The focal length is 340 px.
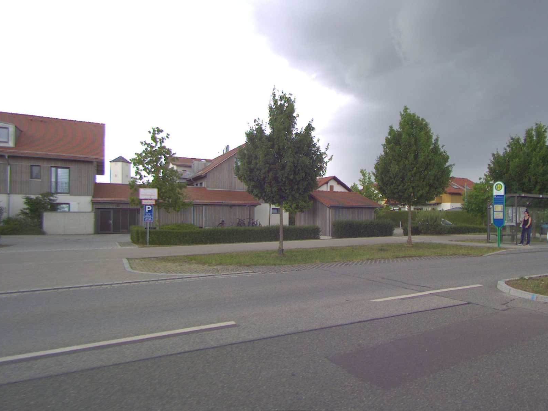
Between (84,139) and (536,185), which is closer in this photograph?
(536,185)

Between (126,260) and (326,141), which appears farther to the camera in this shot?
(326,141)

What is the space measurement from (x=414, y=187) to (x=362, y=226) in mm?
7330

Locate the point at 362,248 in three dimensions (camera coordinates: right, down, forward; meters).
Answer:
(3.88, 1.82, 14.48)

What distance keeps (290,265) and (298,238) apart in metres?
9.54

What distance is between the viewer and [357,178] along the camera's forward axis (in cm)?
2821

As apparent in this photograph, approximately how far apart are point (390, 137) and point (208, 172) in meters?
25.4

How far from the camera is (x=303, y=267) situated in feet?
29.6

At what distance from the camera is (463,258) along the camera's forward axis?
10.9 metres

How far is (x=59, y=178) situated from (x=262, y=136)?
78.7 feet

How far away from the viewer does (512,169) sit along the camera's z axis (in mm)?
19877

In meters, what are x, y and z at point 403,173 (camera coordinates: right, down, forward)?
(6.32, -1.52, 16.14)

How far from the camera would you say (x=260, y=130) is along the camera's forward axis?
13035mm

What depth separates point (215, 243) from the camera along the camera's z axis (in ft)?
54.2

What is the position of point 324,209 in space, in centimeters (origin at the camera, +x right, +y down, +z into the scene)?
(369, 25, 2409)

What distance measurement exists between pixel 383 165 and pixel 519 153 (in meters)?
10.2

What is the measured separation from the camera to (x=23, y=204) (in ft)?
92.2

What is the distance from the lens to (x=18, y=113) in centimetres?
3203

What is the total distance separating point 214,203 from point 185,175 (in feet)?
42.1

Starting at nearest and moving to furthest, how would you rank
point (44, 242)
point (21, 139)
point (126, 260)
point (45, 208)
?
point (126, 260)
point (44, 242)
point (45, 208)
point (21, 139)

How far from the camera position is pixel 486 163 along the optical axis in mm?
21640

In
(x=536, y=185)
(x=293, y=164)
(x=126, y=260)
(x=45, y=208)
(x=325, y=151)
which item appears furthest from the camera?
(x=45, y=208)

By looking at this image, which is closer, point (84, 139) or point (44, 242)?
point (44, 242)
